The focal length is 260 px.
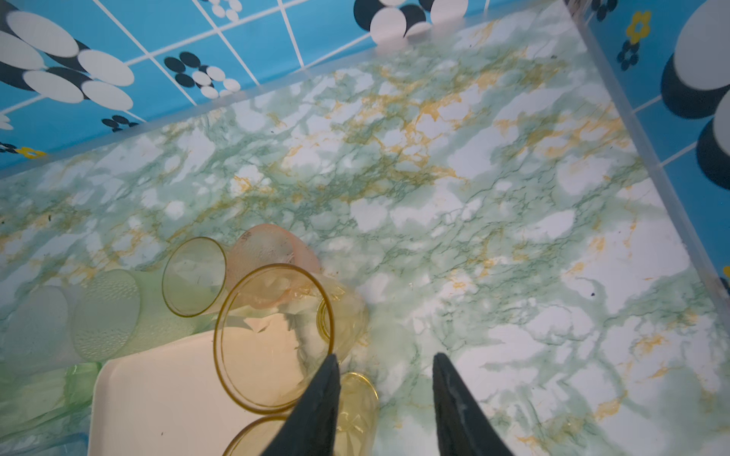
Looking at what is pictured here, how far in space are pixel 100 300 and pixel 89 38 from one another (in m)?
0.334

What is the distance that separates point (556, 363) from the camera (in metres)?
0.250

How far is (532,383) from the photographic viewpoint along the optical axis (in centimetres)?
24.9

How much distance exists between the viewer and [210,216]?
35.8 cm

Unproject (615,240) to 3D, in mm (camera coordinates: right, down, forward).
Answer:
(250, 18, 270)

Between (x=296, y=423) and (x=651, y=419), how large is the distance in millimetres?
334

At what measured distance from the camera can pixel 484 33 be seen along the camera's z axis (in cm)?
36.6

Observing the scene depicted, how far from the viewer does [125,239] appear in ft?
1.213

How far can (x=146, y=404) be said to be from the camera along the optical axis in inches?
11.93

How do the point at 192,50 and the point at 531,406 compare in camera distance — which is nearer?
the point at 531,406

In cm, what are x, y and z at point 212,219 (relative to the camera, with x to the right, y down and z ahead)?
(-23.2, -0.5, 35.6)

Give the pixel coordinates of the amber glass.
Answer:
[273,339]

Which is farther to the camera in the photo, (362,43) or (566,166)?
(362,43)

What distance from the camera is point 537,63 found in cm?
34.0

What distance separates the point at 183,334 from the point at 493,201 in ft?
1.260

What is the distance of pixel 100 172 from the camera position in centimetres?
40.8

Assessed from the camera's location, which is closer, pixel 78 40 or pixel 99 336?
pixel 99 336

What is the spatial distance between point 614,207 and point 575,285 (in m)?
0.094
